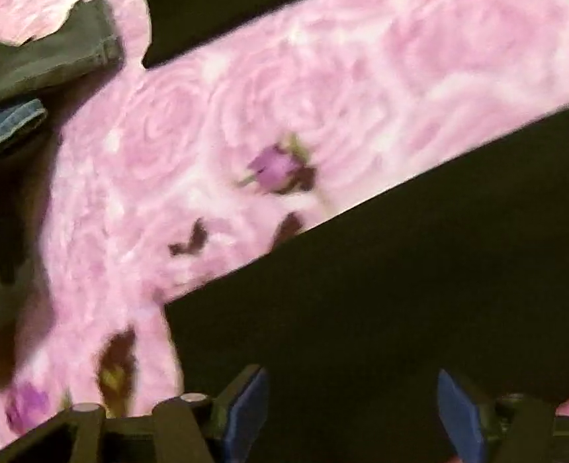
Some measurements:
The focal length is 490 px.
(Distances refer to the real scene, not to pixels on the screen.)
Distance from the point at (541, 444) to the point at (433, 265)? Looks like 17 cm.
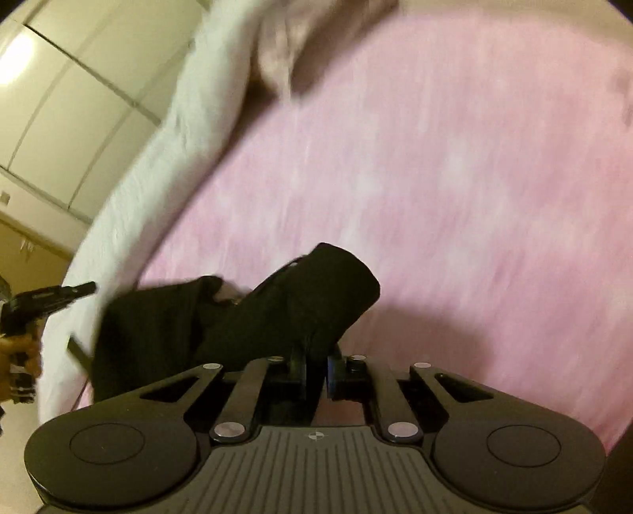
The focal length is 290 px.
Distance from the point at (320, 179) to the point at (455, 85)? Looks like 24 cm.
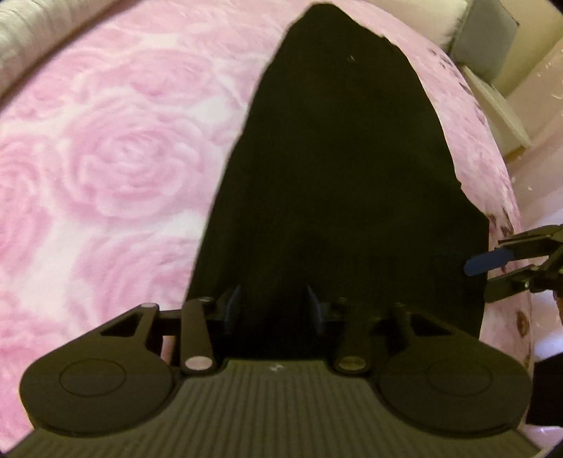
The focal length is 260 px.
Distance from the point at (469, 120) to the point at (393, 90)? Looks like 22 cm.
